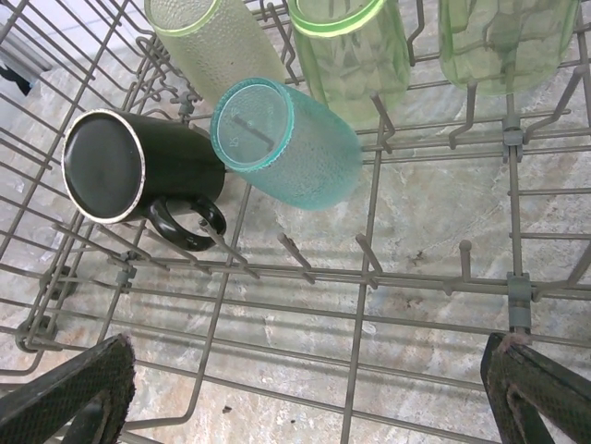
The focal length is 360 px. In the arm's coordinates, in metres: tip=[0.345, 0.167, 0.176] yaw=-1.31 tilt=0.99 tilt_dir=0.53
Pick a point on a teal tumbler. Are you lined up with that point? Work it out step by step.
Teal tumbler: pixel (290, 147)
Where the gripper would land if lowered straight down: (403, 387)
Gap right in the image ≈ -0.028 m
Gap up in the image ≈ 0.113 m
Image right, in the arm's axes = (cos(yaw), sin(yaw)) = (cos(-1.31), sin(-1.31)) = (0.258, -0.966)
Image up, in the arm's axes = (-sin(yaw), cos(yaw)) = (0.966, 0.258)
Move = gap right × image right + gap up × image up = -0.028 × (0.258, -0.966) + 0.113 × (0.966, 0.258) = (0.102, 0.056) m
New position = tip + move = (0.345, 0.167) + (0.102, 0.056) = (0.447, 0.223) m
Length of the move = √(0.102² + 0.056²) = 0.116 m
Lined up (within 0.02 m)? 0.116 ≥ 0.02, so no
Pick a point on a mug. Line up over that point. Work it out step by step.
Mug: pixel (132, 166)
Where the gripper would land if lowered straight down: (403, 387)
Gap right in the image ≈ -0.145 m
Gap up in the image ≈ 0.133 m
Image right, in the arm's axes = (cos(yaw), sin(yaw)) = (cos(-1.31), sin(-1.31)) = (0.258, -0.966)
Image up, in the arm's axes = (-sin(yaw), cos(yaw)) = (0.966, 0.258)
Move = gap right × image right + gap up × image up = -0.145 × (0.258, -0.966) + 0.133 × (0.966, 0.258) = (0.091, 0.174) m
New position = tip + move = (0.345, 0.167) + (0.091, 0.174) = (0.436, 0.341) m
Length of the move = √(0.091² + 0.174²) = 0.196 m
Lined up already (within 0.02 m)? 0.196 ≥ 0.02, so no
